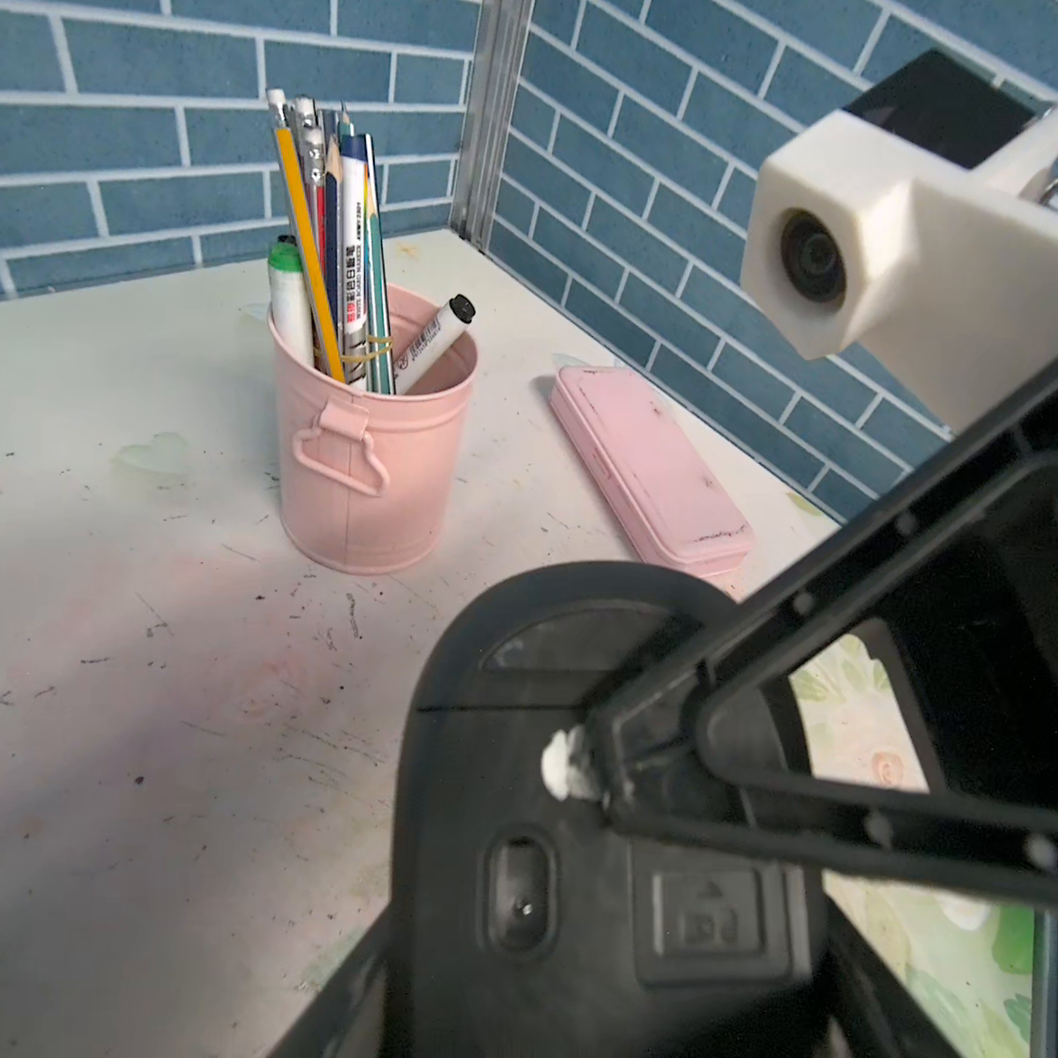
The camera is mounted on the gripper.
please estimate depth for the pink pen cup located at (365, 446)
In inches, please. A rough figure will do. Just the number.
10
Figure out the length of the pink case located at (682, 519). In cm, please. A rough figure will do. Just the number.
20
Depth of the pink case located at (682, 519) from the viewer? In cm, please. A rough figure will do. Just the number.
42
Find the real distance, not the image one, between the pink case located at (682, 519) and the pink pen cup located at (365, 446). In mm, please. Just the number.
222
